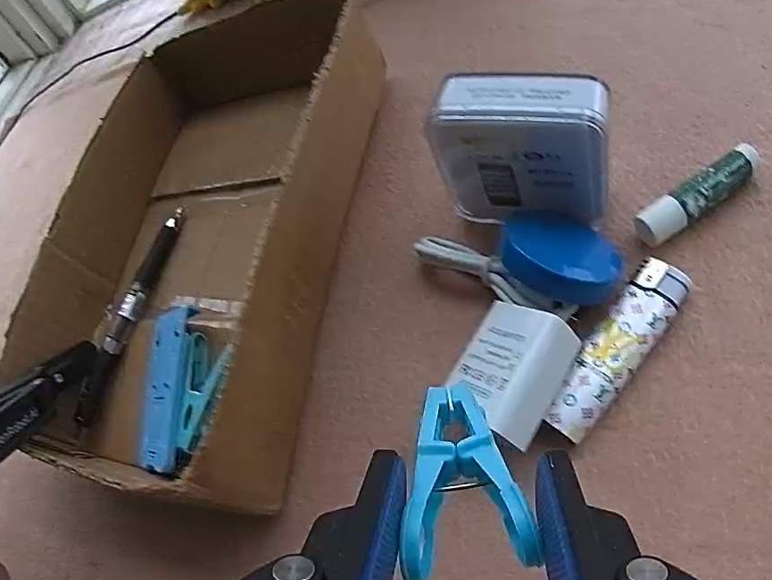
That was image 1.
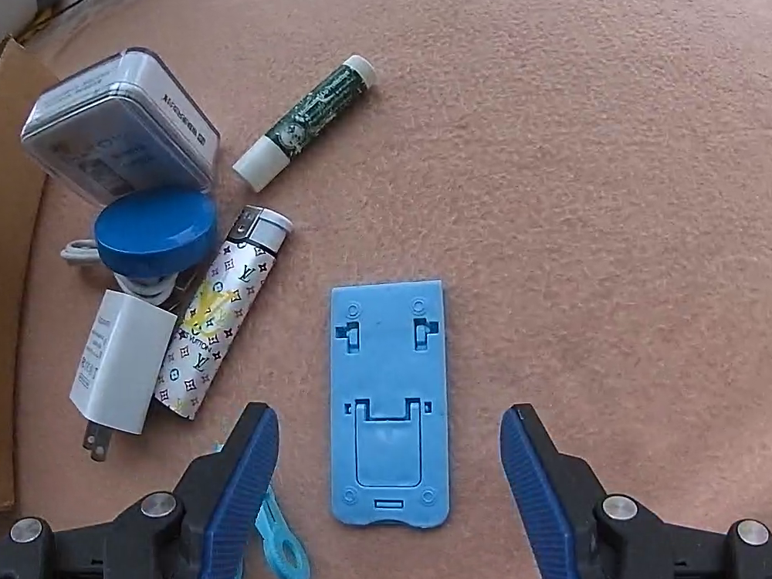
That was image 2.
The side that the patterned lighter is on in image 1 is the right.
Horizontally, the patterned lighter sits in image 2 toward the left.
